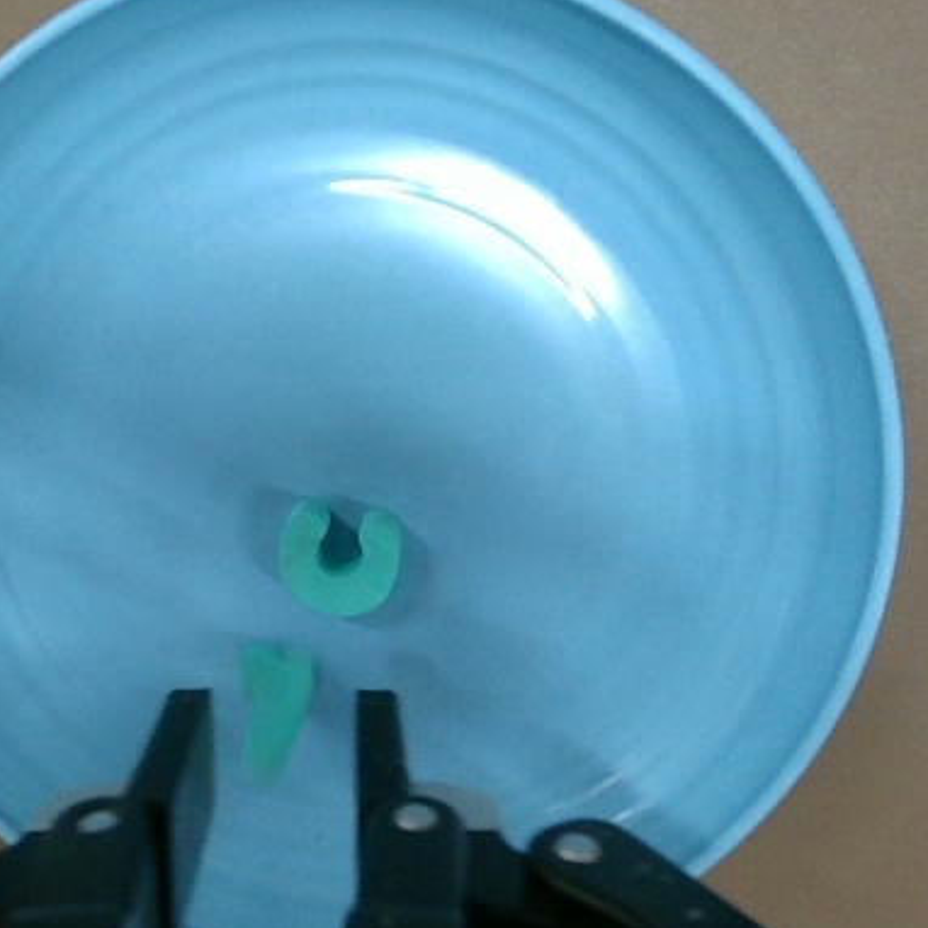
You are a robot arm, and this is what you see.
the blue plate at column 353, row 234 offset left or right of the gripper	Right 1.3 centimeters
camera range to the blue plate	18.4 centimeters
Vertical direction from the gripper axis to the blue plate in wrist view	Up
